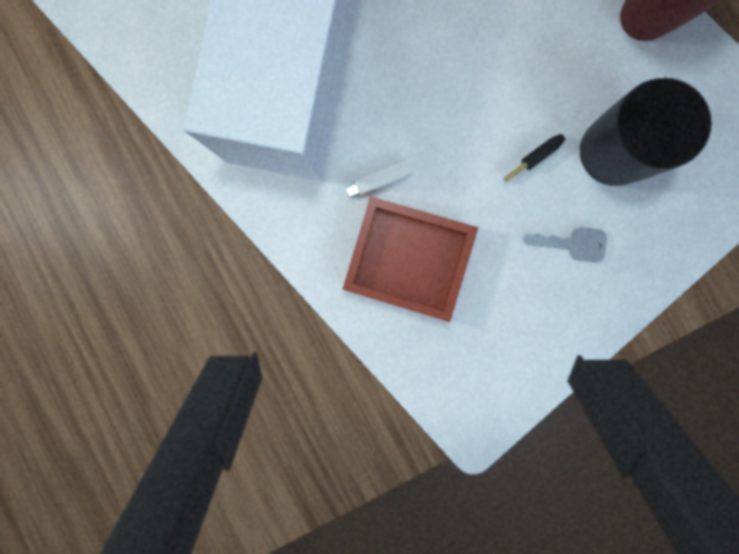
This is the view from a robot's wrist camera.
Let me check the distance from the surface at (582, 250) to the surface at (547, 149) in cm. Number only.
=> 7.3
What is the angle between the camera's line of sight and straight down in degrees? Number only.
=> 3
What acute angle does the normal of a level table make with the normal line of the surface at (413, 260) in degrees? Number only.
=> 0
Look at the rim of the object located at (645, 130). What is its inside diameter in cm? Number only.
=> 5.1
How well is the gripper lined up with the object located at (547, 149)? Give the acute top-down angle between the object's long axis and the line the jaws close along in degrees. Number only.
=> 37
